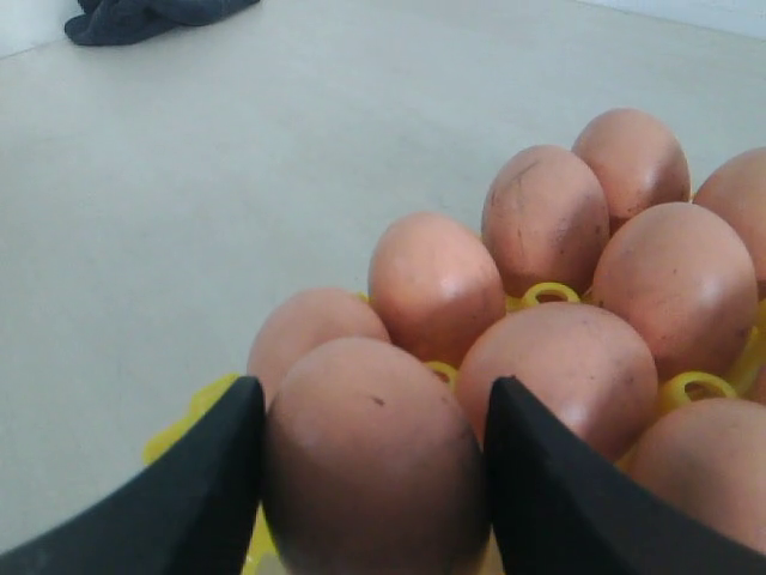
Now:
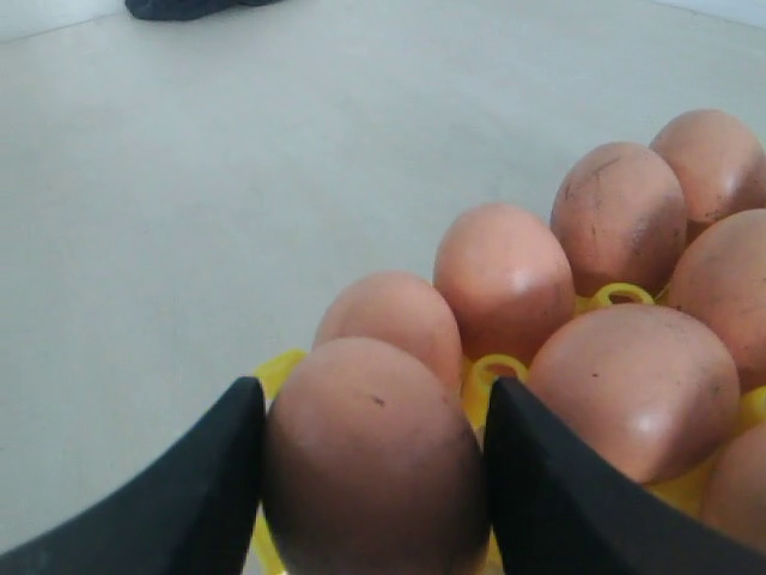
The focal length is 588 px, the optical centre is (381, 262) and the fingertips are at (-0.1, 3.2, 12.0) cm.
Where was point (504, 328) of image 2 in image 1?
[436, 335]
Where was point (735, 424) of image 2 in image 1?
[652, 412]
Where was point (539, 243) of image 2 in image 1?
[465, 249]
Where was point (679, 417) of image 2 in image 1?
[594, 410]
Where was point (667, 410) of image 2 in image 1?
[583, 404]
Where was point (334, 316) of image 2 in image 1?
[269, 335]
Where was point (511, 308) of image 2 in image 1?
[441, 315]
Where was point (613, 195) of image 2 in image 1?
[535, 198]
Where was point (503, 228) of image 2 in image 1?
[430, 236]
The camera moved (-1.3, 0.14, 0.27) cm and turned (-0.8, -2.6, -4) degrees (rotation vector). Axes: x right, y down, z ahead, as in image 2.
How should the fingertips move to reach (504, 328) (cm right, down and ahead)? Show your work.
Same point in image 1: (436, 335)
Lens distortion: small
Corrected for the turn = (436, 335) rotated by (0.8, 2.6, 4) degrees = (458, 332)
Parallax in x = 458 - 504 = -46 px
Pixels from centre = 458 - 381 = 77 px
Depth = (focal length × move right - pixels from centre × move ahead) / parallax = (588 × (-1.3) - 77 × 0.27) / (-46) = (-764.4 - 20.79) / (-46) = -785.19 / (-46) = 17.1 cm
Right of the camera = (x - centre x) × depth / focal length = (504 - 381) × 17.1 / 588 = 3.6 cm
Down from the camera = (y - centre y) × depth / focal length = (328 - 262) × 17.1 / 588 = 1.9 cm
Offset = (right, down, depth) - fingertips = (3.6, 1.9, 17.1) - (-0.1, 3.2, 12.0) = (3.7, -1.3, 5.1) cm
Is that point where the fingertips would close? no
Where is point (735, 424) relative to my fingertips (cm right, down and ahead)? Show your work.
Same point in image 1: (652, 412)
Lens distortion: small
Corrected for the turn = (652, 412) rotated by (0.8, 2.6, 4) degrees = (673, 426)
Parallax in x = 673 - 735 = -62 px
Pixels from centre = 673 - 381 = 292 px
Depth = (focal length × move right - pixels from centre × move ahead) / parallax = (588 × (-1.3) - 292 × 0.27) / (-62) = (-764.4 - 78.84) / (-62) = -843.24 / (-62) = 13.6 cm
Right of the camera = (x - centre x) × depth / focal length = (735 - 381) × 13.6 / 588 = 8.2 cm
Down from the camera = (y - centre y) × depth / focal length = (424 - 262) × 13.6 / 588 = 3.7 cm
Offset = (right, down, depth) - fingertips = (8.2, 3.7, 13.6) - (-0.1, 3.2, 12.0) = (8.3, 0.5, 1.6) cm
Is that point where the fingertips would close? no
